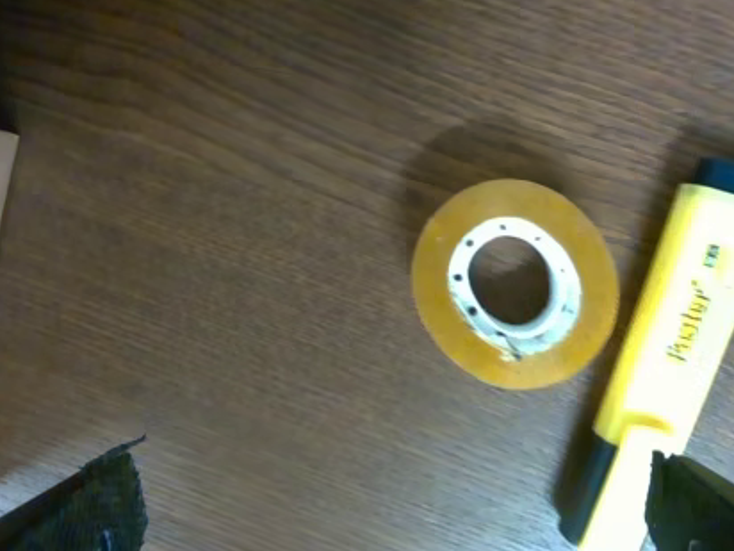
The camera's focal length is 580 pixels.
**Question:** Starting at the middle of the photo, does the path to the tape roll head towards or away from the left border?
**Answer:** away from

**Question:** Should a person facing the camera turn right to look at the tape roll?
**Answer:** no

